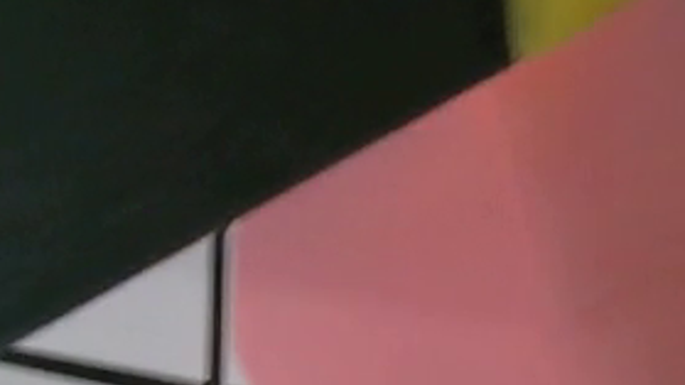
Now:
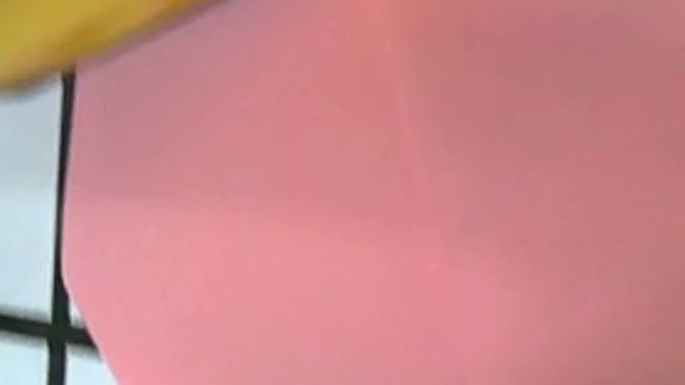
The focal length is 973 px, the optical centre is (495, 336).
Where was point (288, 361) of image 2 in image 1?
out of view
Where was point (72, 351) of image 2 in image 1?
out of view
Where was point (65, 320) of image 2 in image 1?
out of view
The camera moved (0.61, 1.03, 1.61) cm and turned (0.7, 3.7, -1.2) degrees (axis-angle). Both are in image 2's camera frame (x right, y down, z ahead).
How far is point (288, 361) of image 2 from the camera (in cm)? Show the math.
In image 1: out of view, so can't triangulate
Depth by eye ≈ 10.9 cm
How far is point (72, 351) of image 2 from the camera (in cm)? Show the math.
In image 1: out of view, so can't triangulate
Depth by eye ≈ 12.9 cm
